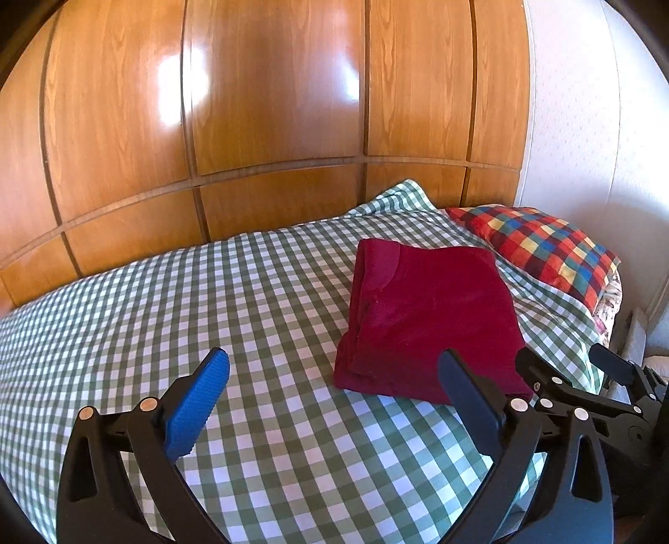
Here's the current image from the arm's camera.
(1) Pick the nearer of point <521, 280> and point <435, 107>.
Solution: point <521, 280>
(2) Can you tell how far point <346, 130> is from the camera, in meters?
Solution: 0.495
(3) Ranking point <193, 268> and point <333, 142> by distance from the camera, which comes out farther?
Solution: point <333, 142>
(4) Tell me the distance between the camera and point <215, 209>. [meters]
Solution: 0.499
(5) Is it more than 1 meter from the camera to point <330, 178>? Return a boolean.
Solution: False
